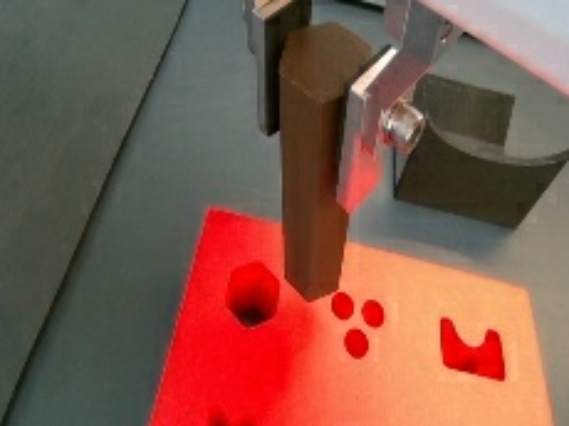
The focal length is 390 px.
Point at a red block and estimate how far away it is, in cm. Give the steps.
Location: (426, 382)
Edge pixels: (164, 375), (543, 375)
Size in pixels = 543 - 164 = 379 px
True size ≈ 23.3 cm
Depth = focal length * true size / size in pixels = 390 * 23.3 / 379 = 24.0 cm
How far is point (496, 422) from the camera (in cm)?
22.7
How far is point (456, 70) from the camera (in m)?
0.466
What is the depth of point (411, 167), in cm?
33.3
